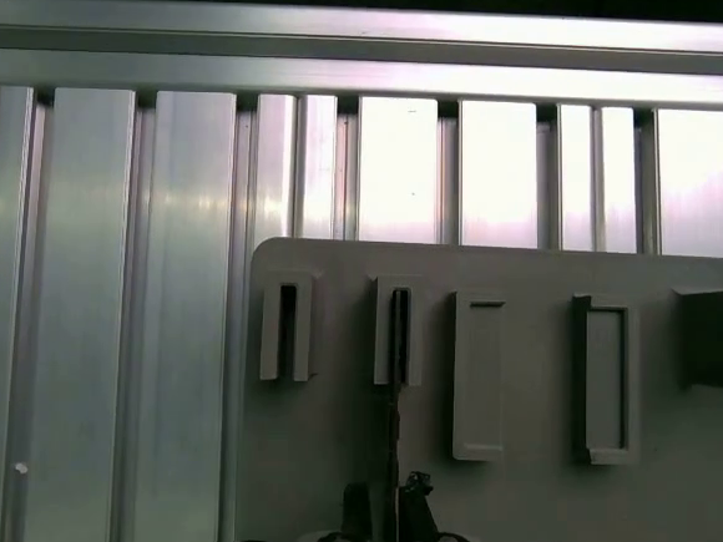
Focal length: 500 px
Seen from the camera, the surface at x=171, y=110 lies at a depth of 0.190 metres.
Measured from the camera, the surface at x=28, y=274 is 0.181 metres away.
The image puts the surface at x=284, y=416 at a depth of 0.176 metres.
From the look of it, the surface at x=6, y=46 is 0.189 metres from the camera.
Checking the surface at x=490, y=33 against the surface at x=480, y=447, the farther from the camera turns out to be the surface at x=490, y=33.
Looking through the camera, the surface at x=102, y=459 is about 0.175 metres away.
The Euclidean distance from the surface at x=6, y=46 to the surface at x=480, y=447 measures 0.233 metres.
